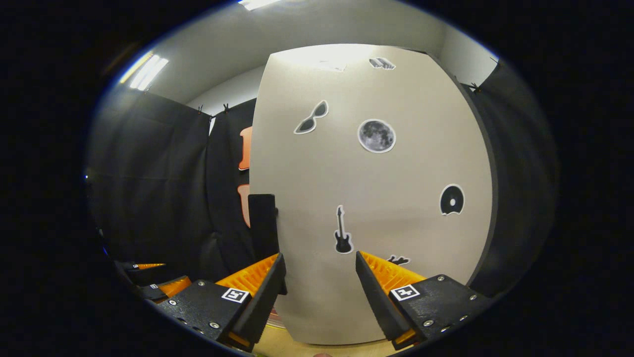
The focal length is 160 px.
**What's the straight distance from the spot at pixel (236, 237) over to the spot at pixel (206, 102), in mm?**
1813 millimetres

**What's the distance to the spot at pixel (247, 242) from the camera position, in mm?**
765 millimetres

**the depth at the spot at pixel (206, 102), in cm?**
135.0 centimetres

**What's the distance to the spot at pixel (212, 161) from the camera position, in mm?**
796 millimetres

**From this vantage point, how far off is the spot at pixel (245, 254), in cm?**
75.7 centimetres

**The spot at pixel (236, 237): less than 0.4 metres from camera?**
No

